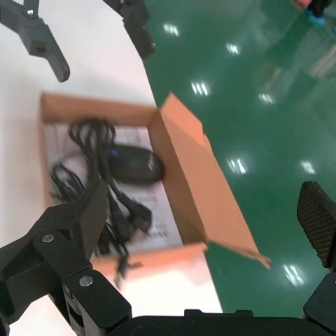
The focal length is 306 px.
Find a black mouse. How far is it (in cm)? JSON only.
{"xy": [133, 164], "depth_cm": 42.4}
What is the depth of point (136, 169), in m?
0.42
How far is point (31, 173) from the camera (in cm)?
37.5
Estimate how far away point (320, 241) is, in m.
0.13
